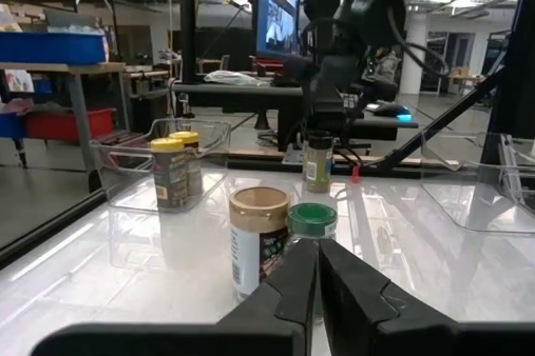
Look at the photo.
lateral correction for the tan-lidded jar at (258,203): left: 1.4 inches
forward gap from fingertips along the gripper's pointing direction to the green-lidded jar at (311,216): 6.7 inches
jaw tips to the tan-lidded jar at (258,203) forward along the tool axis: 7.9 inches
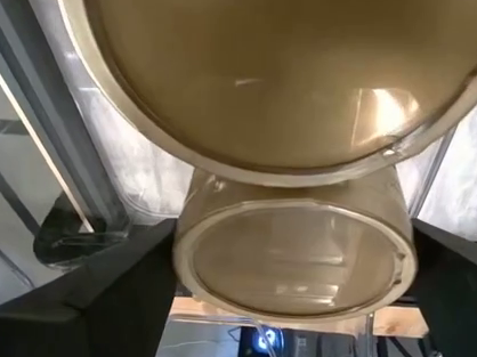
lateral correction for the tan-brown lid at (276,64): left: 0.3 inches
